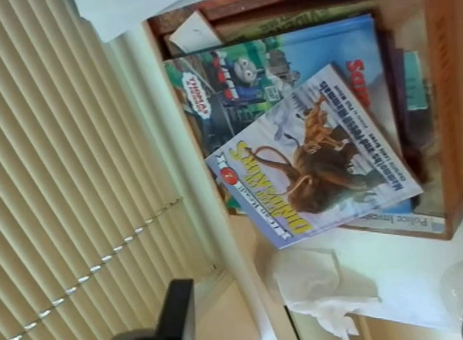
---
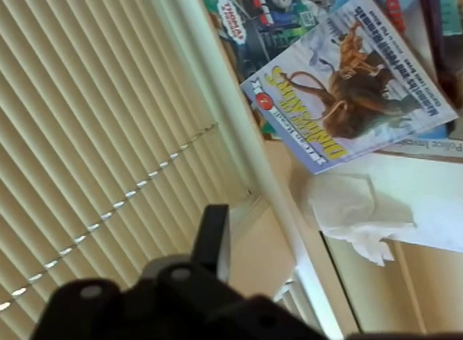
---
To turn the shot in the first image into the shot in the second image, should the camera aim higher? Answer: no
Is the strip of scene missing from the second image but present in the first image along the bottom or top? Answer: top
